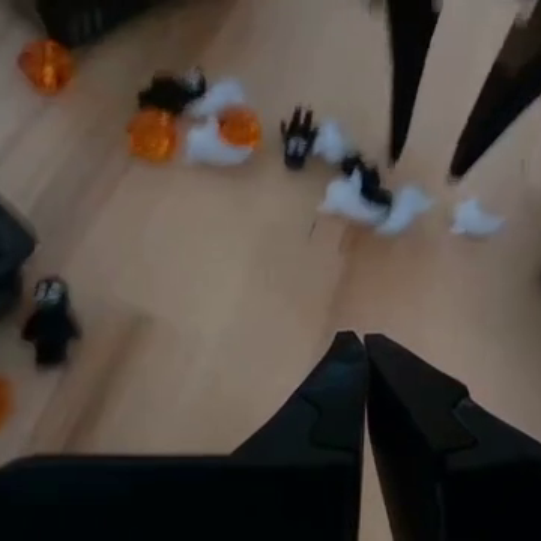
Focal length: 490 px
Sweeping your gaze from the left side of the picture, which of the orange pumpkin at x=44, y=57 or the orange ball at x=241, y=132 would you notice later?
the orange ball
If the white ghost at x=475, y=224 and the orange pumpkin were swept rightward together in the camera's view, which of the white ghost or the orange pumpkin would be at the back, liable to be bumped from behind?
the orange pumpkin
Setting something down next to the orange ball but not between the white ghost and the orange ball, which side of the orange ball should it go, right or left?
left
